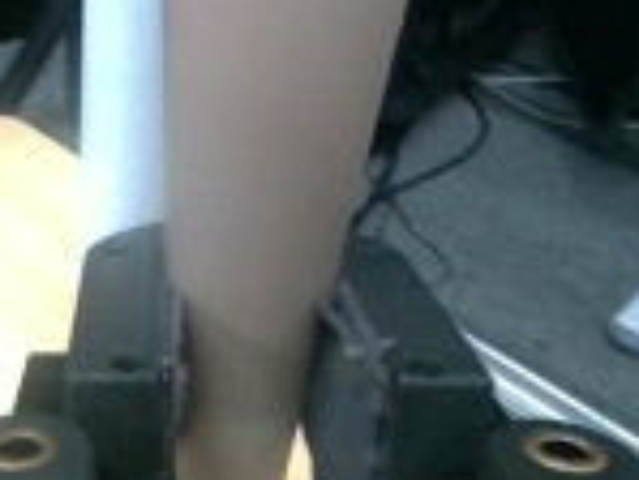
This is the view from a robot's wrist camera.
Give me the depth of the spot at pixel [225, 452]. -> 9.6 centimeters
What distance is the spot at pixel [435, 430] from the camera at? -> 7.8 centimeters
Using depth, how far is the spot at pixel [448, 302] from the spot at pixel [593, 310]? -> 22.7 centimeters
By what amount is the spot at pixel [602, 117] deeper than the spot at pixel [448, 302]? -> 40.5 centimeters
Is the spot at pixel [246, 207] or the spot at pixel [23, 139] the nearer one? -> The spot at pixel [246, 207]
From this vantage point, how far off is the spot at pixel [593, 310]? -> 156.0 centimeters
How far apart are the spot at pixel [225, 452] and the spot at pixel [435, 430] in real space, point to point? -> 2.7 centimeters
